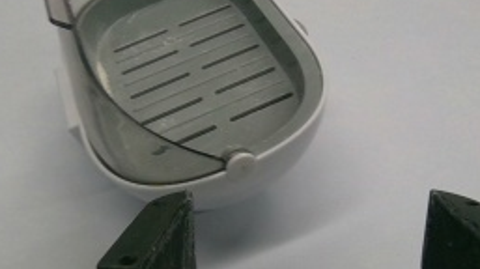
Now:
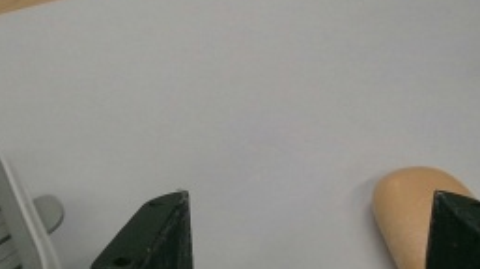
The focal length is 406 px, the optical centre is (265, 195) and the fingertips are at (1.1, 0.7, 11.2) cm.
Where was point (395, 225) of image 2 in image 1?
out of view
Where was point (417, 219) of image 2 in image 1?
out of view
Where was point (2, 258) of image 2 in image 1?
[252, 61]
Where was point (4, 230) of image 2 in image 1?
[251, 41]
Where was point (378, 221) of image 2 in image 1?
out of view
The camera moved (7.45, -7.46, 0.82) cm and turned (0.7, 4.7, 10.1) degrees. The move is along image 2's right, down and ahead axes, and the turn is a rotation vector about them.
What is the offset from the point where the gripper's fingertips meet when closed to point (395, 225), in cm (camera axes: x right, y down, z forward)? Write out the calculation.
In image 1: out of view, so can't triangulate
Depth by eye: about 20.5 cm
Right of the camera = (x - centre x) * depth / focal length = (395 - 265) * 20.5 / 406 = 6.6 cm
Down from the camera = (y - centre y) * depth / focal length = (225 - 195) * 20.5 / 406 = 1.5 cm
From the fingertips = (right, down, depth) - fingertips = (6.6, 1.5, 20.5) - (1.1, 0.7, 11.2) = (5.5, 0.8, 9.3) cm
Between the fingers? no
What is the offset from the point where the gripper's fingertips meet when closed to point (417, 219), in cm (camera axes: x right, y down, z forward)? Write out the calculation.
In image 1: out of view, so can't triangulate
Depth by eye: about 20.4 cm
Right of the camera = (x - centre x) * depth / focal length = (417 - 265) * 20.4 / 406 = 7.6 cm
Down from the camera = (y - centre y) * depth / focal length = (219 - 195) * 20.4 / 406 = 1.2 cm
From the fingertips = (right, down, depth) - fingertips = (7.6, 1.2, 20.4) - (1.1, 0.7, 11.2) = (6.5, 0.5, 9.2) cm
Between the fingers? no
